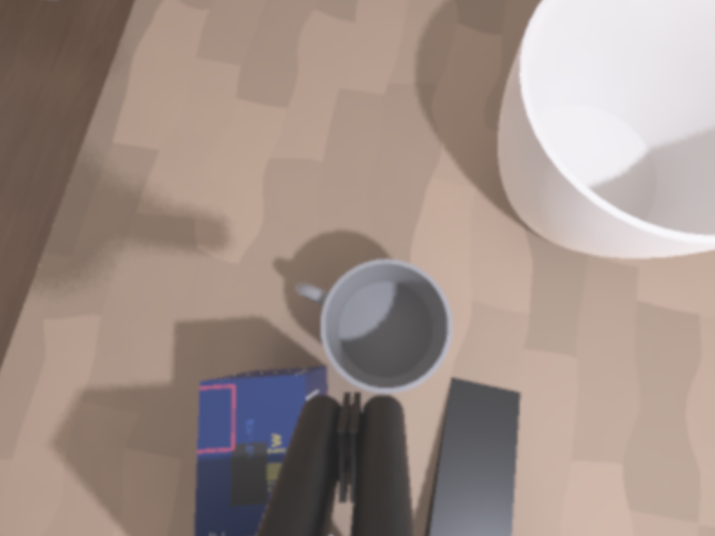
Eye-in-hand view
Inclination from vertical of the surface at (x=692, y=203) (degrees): 17
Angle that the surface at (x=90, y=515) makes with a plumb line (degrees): 90
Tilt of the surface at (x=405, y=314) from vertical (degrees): 90
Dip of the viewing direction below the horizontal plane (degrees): 79
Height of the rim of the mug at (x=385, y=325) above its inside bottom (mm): 88
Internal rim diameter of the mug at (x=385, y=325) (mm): 88
